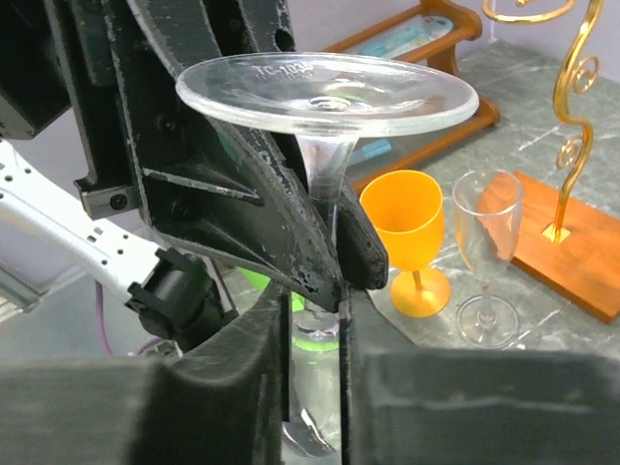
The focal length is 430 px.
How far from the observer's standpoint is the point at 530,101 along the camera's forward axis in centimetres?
70.2

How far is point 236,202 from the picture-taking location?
13.7 centimetres

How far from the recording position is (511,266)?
516mm

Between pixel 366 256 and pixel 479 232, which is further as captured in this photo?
pixel 479 232

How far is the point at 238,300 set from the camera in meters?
0.614

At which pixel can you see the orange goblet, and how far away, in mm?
(401, 216), 468 mm

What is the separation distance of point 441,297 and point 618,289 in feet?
0.612

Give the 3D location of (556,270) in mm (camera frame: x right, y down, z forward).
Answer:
(280, 44, 472)

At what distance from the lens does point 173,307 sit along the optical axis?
0.470 meters

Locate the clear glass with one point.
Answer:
(485, 232)

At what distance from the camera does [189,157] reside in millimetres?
150

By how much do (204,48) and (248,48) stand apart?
1.6cm

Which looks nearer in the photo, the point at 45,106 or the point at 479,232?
the point at 45,106

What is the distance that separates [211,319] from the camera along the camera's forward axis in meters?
0.537

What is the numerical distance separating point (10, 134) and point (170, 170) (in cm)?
16.6

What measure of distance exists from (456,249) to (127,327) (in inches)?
18.89

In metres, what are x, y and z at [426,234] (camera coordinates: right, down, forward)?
(0.109, 0.002, 0.399)

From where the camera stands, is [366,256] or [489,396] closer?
[489,396]

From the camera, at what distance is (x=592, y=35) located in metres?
0.675
